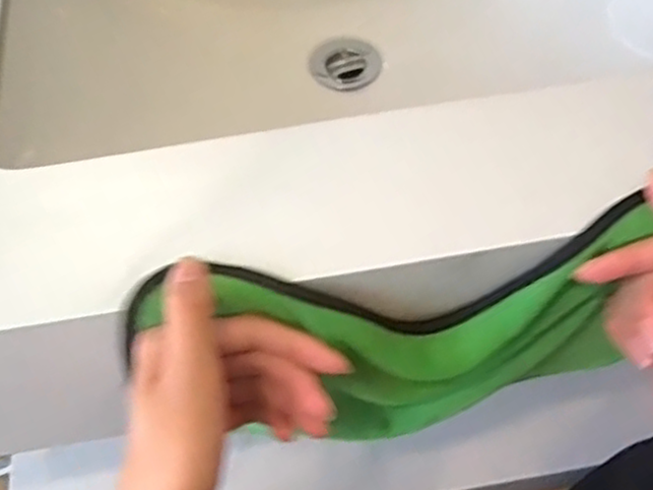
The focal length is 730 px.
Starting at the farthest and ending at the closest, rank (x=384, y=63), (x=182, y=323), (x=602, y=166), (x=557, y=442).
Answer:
(x=557, y=442) > (x=384, y=63) > (x=602, y=166) > (x=182, y=323)

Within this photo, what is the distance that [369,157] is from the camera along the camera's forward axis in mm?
351

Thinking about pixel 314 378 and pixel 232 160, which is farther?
pixel 232 160

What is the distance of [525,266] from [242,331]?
131 mm

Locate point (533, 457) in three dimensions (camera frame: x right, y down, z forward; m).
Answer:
(0.206, 0.212, 0.727)

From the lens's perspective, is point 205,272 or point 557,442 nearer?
point 205,272

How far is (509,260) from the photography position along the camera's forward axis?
328 mm

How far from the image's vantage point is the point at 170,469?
0.937 ft

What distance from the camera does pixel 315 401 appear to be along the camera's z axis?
317 mm

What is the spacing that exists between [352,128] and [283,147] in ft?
0.115

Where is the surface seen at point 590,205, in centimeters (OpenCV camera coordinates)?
(12.0, -1.8, 33.3)

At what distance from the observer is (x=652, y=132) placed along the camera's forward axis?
34.9 centimetres

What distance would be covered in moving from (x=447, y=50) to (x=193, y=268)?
1.000 feet

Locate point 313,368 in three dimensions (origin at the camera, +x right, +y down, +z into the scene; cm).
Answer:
(-0.6, 5.4, 31.9)

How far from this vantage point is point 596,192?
0.334 metres

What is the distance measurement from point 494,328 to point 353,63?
335mm

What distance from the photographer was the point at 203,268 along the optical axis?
32.1cm

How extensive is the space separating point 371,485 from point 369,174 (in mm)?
489

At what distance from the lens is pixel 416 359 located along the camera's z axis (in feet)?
1.136

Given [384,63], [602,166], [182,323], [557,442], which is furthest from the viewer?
[557,442]

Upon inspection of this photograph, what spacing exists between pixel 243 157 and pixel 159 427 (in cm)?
13.6

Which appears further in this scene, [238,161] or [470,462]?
[470,462]

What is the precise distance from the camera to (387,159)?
0.348 m
